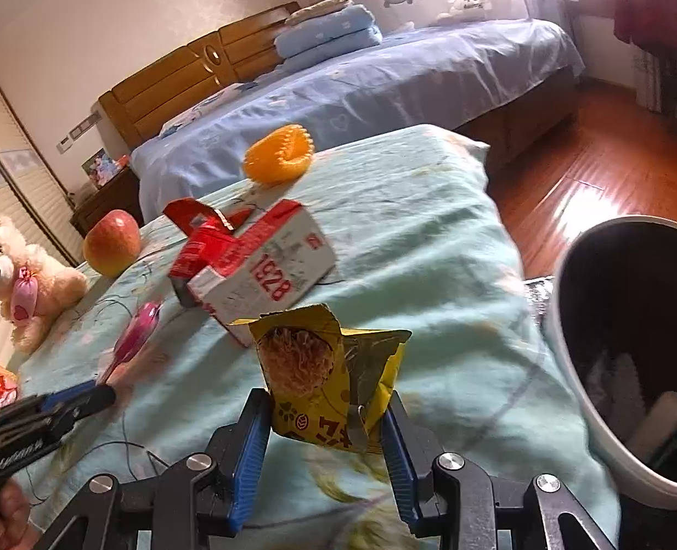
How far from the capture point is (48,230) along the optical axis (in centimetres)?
131.8

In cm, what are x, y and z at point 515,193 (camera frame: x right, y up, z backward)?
(59.3, 28.5, -100.2)

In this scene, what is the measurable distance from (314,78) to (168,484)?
2.482 feet

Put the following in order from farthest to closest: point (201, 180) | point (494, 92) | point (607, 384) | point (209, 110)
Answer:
point (209, 110), point (494, 92), point (201, 180), point (607, 384)

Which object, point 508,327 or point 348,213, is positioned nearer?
point 508,327

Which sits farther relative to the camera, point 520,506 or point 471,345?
point 471,345

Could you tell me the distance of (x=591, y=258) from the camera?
193 millimetres

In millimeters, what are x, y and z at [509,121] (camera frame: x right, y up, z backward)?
(565, 520, -933)

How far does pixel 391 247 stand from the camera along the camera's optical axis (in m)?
0.217

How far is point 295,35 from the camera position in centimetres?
143.8

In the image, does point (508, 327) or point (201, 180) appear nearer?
point (508, 327)

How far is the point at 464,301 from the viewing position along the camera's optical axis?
0.540 ft

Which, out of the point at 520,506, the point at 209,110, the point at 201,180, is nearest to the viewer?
the point at 520,506

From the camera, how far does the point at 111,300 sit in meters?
0.353

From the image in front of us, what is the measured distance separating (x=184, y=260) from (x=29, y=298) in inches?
15.18

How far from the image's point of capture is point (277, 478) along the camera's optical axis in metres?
0.130

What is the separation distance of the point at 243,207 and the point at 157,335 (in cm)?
18.2

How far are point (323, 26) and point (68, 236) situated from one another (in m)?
1.876

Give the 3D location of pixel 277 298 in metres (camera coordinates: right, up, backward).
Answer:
(-0.037, -0.014, -0.206)

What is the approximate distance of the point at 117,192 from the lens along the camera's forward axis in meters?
1.832

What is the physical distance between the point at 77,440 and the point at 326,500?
232mm

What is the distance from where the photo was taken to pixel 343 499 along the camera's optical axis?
113 mm

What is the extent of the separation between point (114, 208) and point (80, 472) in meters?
2.201
